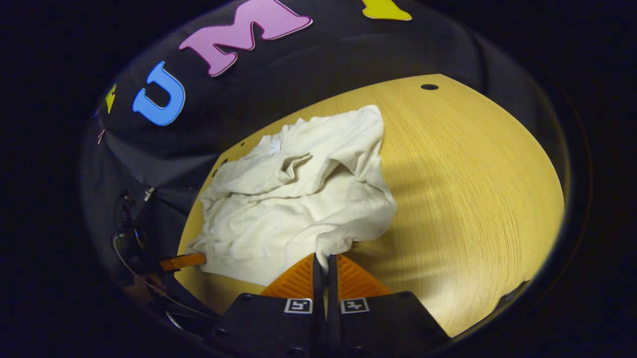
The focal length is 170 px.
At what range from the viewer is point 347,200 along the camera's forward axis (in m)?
0.225

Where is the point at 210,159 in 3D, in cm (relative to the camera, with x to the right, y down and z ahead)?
(-60.8, -12.9, 77.9)

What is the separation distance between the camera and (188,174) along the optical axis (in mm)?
740

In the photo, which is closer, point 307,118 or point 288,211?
point 288,211

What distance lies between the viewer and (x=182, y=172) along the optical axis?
0.713 m

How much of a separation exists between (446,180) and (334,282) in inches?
7.75

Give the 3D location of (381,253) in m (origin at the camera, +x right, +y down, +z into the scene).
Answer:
(0.072, 0.096, 0.160)

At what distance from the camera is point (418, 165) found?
0.686 ft

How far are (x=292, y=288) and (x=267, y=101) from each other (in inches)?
24.53

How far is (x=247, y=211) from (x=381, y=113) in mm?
387

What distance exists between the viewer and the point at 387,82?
0.448 m

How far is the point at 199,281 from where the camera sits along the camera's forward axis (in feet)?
0.740

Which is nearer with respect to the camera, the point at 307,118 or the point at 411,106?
the point at 411,106

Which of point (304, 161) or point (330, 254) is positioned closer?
point (330, 254)

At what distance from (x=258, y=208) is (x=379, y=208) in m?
0.226

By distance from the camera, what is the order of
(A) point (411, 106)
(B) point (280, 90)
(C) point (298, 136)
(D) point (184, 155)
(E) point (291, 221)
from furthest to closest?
1. (D) point (184, 155)
2. (B) point (280, 90)
3. (C) point (298, 136)
4. (A) point (411, 106)
5. (E) point (291, 221)

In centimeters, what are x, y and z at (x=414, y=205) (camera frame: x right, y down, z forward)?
(11.9, 3.7, 17.7)

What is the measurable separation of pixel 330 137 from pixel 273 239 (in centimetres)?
25.1

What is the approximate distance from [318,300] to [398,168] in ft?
0.715

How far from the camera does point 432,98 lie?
0.946 ft

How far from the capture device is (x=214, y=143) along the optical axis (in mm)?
684

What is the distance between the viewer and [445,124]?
0.225 meters

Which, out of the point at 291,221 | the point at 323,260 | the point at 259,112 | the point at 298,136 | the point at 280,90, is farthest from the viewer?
the point at 259,112
